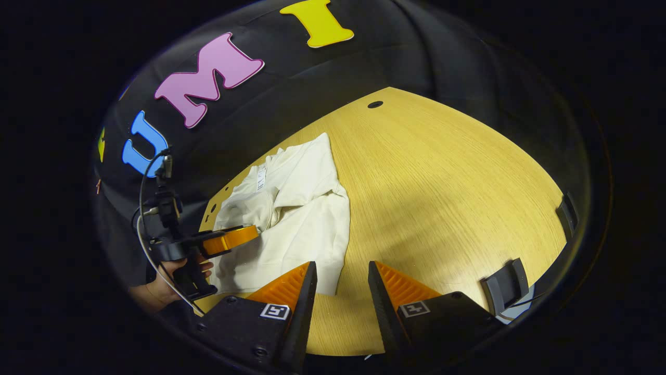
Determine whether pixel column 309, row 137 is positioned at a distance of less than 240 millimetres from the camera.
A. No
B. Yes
A
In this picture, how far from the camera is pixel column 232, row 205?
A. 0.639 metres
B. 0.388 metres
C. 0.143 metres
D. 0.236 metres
B
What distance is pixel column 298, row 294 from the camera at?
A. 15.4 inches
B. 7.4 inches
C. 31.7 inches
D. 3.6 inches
D
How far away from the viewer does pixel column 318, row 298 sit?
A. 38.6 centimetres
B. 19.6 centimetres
B
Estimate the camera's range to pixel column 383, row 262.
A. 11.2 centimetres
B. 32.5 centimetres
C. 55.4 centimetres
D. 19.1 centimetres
D
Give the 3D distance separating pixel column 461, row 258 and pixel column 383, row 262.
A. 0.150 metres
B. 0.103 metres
B
